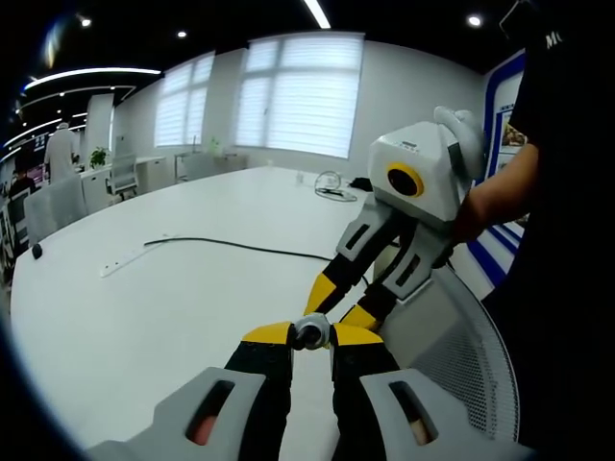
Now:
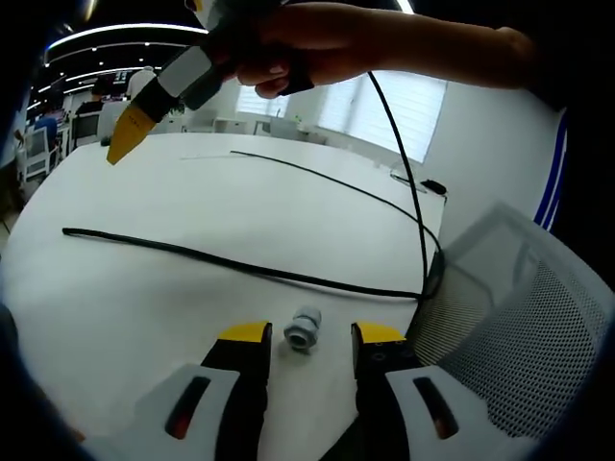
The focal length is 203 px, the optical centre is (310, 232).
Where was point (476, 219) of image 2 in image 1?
hidden
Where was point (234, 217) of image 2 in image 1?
[174, 369]
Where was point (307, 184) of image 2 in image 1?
[224, 274]
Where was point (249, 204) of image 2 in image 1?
[178, 342]
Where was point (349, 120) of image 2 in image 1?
[265, 132]
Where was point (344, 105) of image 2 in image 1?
[258, 117]
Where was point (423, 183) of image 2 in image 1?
[351, 185]
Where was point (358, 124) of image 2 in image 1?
[275, 134]
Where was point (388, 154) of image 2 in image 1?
[310, 158]
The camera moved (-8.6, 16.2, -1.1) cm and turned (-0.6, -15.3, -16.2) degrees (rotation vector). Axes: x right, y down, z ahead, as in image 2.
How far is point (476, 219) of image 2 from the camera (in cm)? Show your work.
Same point in image 1: hidden, so can't triangulate
Estimated depth ≈ 174.2 cm
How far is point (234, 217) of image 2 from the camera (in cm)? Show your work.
Same point in image 1: (174, 369)
Lens distortion: too large to triangulate
Estimated depth ≈ 26.0 cm
